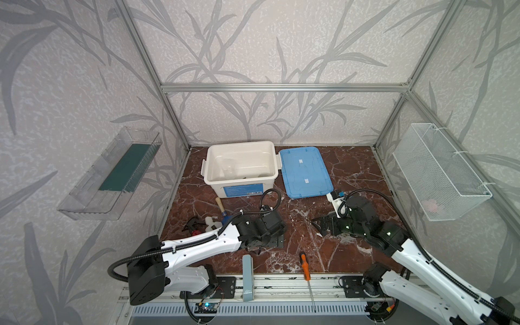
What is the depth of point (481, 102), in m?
0.656
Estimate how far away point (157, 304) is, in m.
0.716
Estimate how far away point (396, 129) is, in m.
1.112
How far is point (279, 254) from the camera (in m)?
0.835
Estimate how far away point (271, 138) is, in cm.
124.7
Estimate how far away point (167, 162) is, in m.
1.075
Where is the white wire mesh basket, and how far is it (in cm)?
(450, 190), 62.4 cm
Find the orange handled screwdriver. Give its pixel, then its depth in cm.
(304, 259), 79.3 cm
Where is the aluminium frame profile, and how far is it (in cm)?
(167, 87), 95.7 cm
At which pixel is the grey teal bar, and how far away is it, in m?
(248, 260), 0.761 m
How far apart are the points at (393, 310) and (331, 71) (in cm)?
98.9
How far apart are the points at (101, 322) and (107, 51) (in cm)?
93.2
